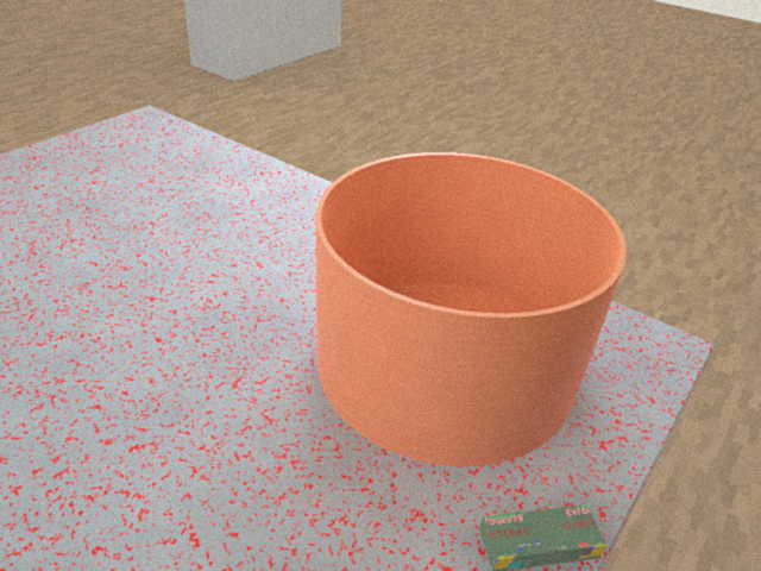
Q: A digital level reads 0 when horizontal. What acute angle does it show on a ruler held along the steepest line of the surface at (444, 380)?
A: Approximately 89 deg
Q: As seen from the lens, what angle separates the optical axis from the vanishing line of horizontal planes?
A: Approximately 36 deg
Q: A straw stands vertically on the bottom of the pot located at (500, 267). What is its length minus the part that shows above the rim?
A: Approximately 5.5 inches
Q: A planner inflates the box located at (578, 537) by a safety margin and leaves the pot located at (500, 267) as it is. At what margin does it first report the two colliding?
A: Approximately 2.1 inches
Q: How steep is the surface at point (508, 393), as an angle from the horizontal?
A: Approximately 89 deg
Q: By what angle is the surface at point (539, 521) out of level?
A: Approximately 0 deg
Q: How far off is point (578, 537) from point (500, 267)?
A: Approximately 11.0 inches
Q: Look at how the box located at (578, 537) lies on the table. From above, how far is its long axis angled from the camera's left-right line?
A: Approximately 10 deg
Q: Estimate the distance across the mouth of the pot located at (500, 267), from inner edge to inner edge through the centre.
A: Approximately 8.9 inches
